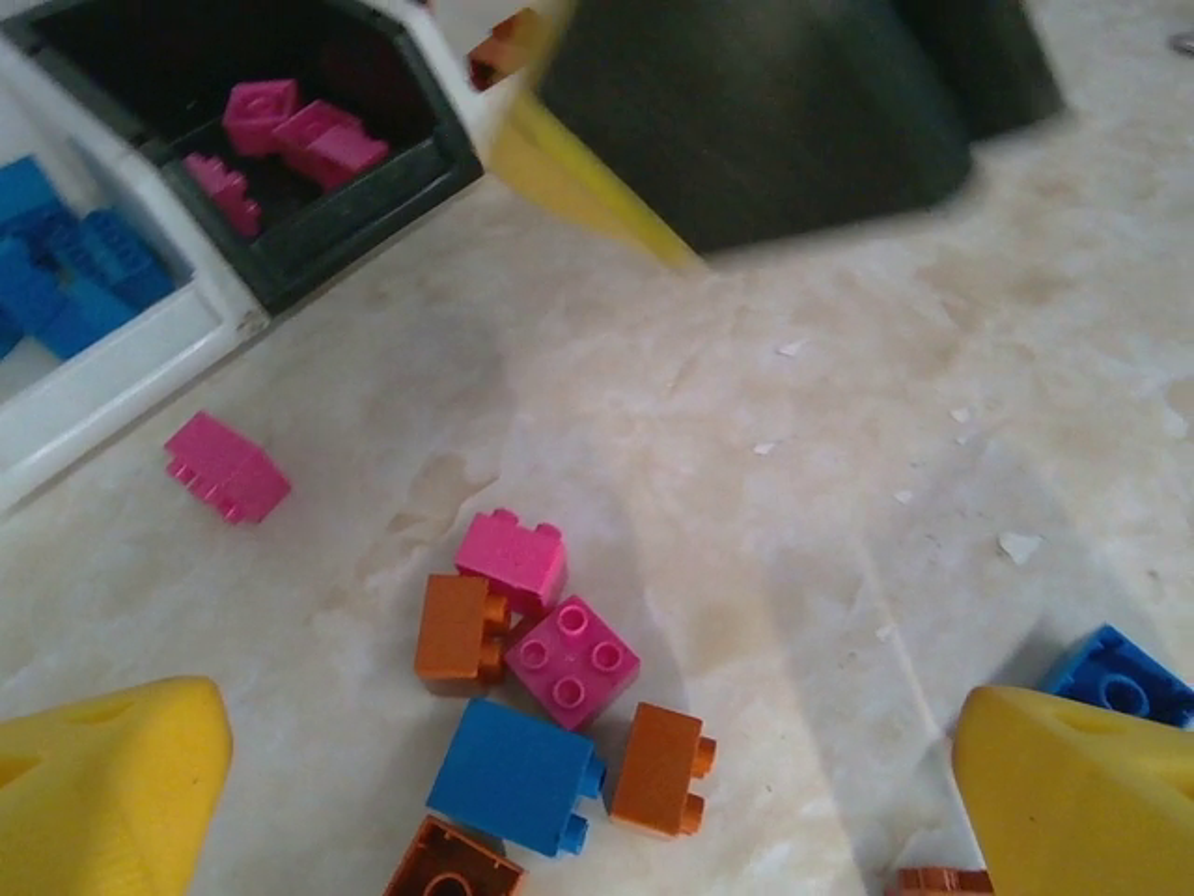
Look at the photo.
- Turning the picture a quarter turn clockwise, is the orange brick at (668,755) then below or above the orange-brown brick at (467,620)?
= below
- Suppose the robot picks up the orange-brown brick at (467,620), then the orange brick at (668,755). Which way does its hand move between the picks, right or left?
= right
